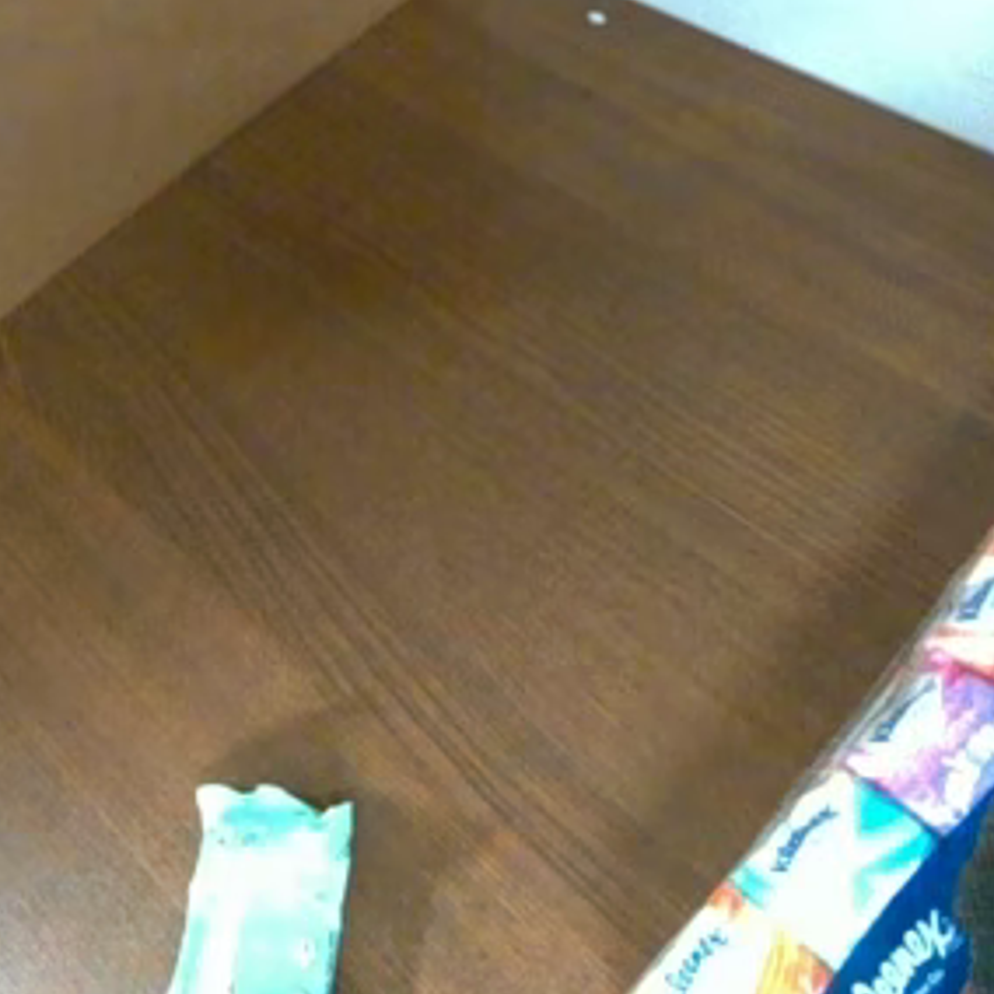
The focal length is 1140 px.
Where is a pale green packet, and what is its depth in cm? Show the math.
Location: (253, 978)
Edge pixels: (186, 931), (335, 952)
Apparent span = sqrt((335 - 186)^2 + (952 - 931)^2) = 150 px
Physical span ≈ 5.3 cm
Distance = focal length * physical span / apparent span = 1140 * 5.3 / 150 = 40.3 cm
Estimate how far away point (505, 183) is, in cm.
61.9
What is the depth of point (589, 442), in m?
0.520
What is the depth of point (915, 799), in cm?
35.7
